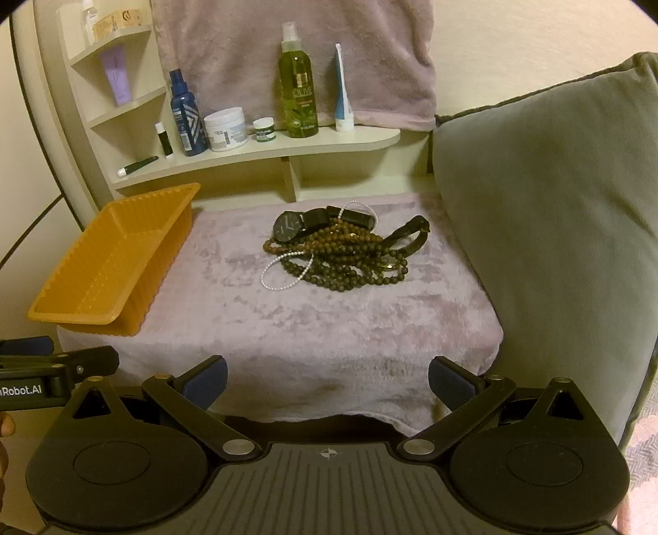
What depth would a depth sensor at the camera report for the grey cushion at (555, 247) (meters)? Tell me briefly.
Roughly 0.219 m.
I need to know: is the spot at (363, 235) over 0.2 m from the camera? Return a boolean.
true
Is the tray at (119, 264) more in the foreground than the spot at (75, 362)? Return a boolean.
false
